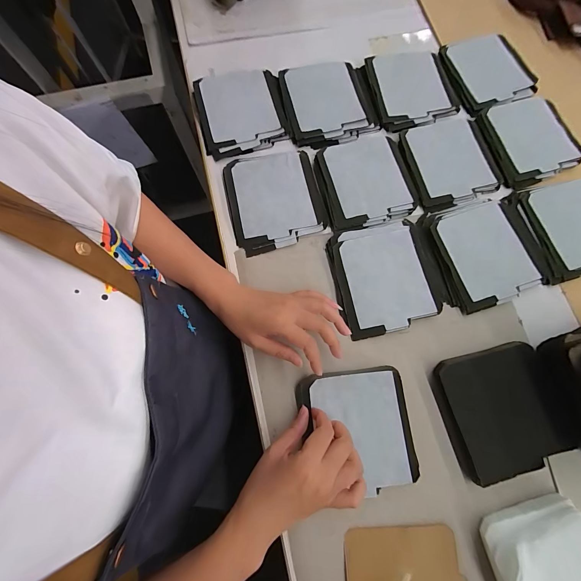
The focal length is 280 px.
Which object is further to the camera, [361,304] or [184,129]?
[184,129]

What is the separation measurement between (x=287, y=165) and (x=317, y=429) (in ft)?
1.199

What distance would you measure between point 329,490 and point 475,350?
0.840 ft

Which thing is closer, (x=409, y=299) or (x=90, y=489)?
(x=90, y=489)

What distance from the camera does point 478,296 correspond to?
389 mm

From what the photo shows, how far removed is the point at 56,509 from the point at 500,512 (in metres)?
0.434

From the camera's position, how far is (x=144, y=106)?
0.644 m

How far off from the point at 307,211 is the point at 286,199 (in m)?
0.036

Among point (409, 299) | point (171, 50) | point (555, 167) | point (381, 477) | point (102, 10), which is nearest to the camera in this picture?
point (381, 477)

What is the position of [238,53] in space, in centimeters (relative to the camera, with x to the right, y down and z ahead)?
(-8.9, -40.7, 48.9)

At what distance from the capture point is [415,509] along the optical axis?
0.329 metres

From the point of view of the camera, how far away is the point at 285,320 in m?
0.322

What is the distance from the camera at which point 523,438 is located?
0.341 meters

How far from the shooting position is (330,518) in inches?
13.03

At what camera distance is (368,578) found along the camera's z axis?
1.025 feet

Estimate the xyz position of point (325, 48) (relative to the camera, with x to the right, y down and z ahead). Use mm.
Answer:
(62, -427, 501)

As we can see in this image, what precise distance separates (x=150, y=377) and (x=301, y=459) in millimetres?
162

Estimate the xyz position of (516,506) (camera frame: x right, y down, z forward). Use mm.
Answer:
(262, 250, 330)

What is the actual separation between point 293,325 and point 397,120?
0.385 m

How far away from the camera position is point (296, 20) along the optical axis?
1.719 feet

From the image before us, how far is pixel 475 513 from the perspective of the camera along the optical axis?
0.333 meters

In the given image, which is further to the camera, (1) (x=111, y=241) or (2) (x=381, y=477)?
(2) (x=381, y=477)

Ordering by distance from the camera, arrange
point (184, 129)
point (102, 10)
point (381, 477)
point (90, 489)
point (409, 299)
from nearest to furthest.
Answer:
point (90, 489)
point (381, 477)
point (409, 299)
point (184, 129)
point (102, 10)
